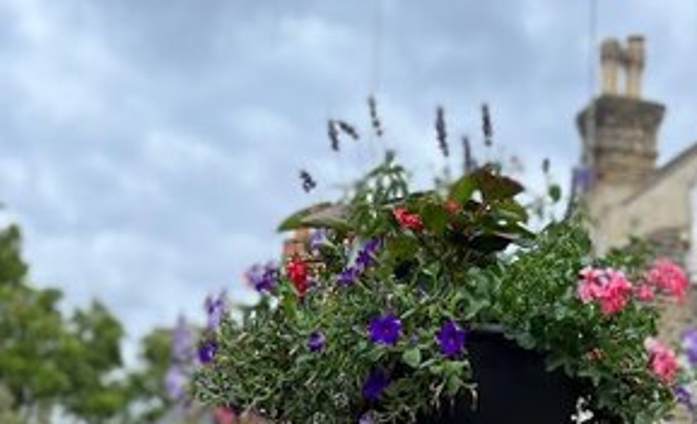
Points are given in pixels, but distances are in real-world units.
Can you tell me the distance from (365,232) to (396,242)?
0.31 ft

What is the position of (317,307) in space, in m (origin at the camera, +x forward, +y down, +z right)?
(3.25, 0.21, -0.07)

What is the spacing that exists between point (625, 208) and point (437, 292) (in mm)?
17036

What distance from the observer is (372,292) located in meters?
3.17

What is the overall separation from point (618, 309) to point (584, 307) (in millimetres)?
100

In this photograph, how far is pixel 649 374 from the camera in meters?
3.33

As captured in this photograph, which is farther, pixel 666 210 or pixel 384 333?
pixel 666 210

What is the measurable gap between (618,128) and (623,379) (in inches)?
716

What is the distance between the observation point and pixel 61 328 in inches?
959

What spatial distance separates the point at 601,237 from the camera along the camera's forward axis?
19.9m

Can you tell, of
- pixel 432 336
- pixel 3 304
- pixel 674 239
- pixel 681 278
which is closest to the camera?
pixel 432 336

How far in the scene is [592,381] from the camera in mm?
3255

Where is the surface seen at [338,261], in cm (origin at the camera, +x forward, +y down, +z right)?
(340, 11, -2)

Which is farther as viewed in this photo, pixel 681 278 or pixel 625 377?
pixel 681 278

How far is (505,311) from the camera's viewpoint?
3.13 metres

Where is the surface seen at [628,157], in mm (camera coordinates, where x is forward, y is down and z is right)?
(21080, -760, 3934)

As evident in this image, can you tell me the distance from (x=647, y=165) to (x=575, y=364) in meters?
18.3

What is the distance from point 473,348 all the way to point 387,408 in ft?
0.73

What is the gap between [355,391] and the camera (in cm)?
311

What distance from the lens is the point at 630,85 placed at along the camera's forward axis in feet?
68.1

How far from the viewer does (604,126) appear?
21.2m

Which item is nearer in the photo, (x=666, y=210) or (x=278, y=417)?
(x=278, y=417)

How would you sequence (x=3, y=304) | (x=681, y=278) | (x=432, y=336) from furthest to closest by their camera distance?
(x=3, y=304)
(x=681, y=278)
(x=432, y=336)
